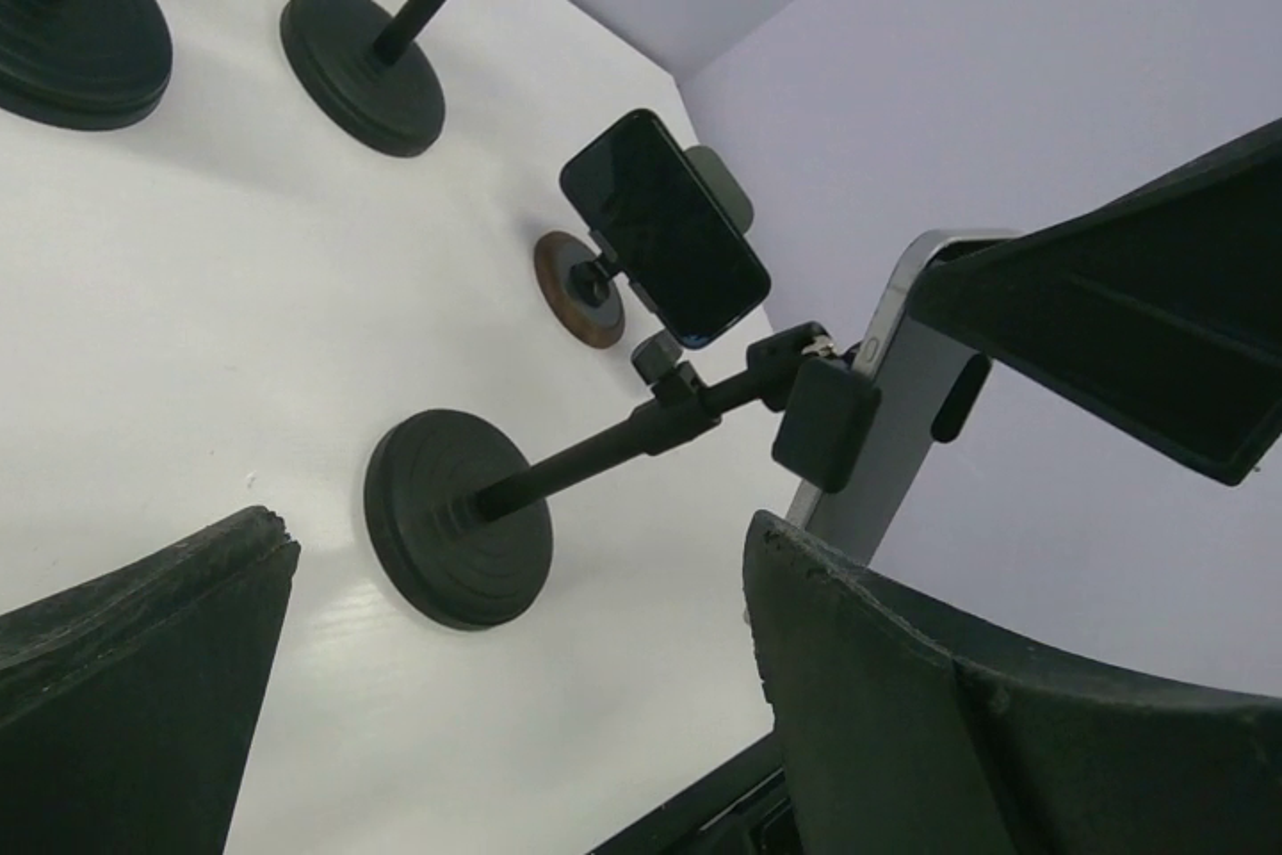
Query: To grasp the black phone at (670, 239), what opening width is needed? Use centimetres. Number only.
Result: 7.4
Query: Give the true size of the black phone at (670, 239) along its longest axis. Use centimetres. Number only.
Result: 14.8
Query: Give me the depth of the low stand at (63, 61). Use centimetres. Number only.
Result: 30.9
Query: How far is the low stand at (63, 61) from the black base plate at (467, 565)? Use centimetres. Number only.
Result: 27.2
